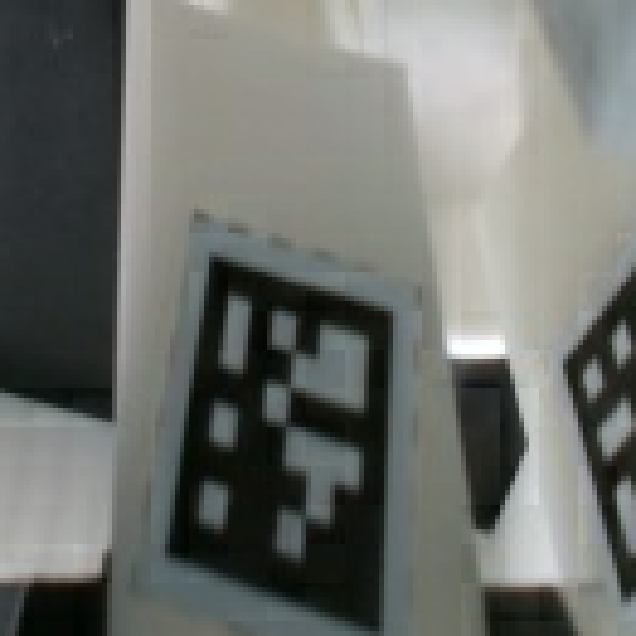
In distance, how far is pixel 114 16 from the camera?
0.491 feet

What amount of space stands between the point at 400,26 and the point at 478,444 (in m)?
0.09

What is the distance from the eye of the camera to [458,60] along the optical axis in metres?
0.15

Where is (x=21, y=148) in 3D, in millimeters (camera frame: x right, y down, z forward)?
(-66, -21, 165)

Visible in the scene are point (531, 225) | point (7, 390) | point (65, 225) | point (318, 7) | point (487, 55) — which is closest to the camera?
point (318, 7)

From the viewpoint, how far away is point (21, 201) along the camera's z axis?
0.562 feet

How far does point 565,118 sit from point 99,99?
0.305 feet

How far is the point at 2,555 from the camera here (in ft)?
0.60

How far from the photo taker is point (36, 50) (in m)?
0.15

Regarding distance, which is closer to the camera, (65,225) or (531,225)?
(531,225)

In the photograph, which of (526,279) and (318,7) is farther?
(526,279)

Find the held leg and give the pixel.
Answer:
[288, 419]

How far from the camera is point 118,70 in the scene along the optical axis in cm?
15.5

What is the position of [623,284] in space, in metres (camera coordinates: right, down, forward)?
(0.040, -0.003, 0.107)

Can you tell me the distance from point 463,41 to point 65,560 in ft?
0.39

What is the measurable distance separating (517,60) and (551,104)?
0.02 metres

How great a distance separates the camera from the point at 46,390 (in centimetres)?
20.1

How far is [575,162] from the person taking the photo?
11.5 centimetres
